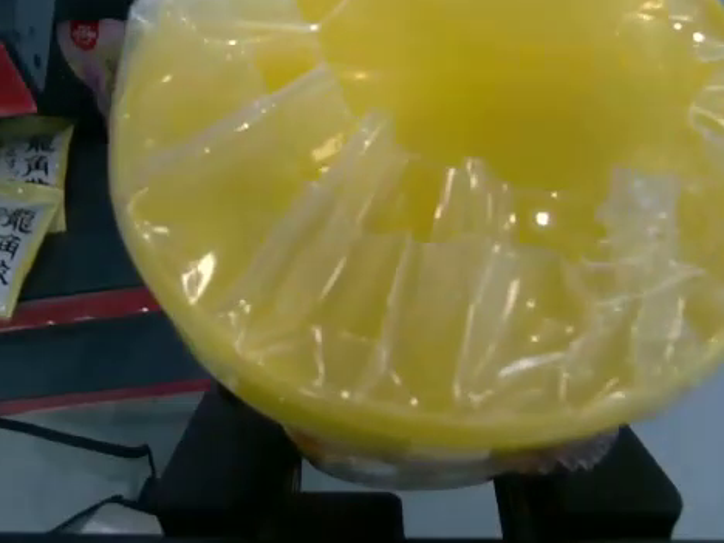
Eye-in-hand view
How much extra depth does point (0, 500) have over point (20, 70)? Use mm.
756 mm
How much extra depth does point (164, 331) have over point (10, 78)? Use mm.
761 mm
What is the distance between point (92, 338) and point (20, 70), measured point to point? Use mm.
882 mm
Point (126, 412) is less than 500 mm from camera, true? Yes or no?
no
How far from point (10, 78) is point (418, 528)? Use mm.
1023 mm
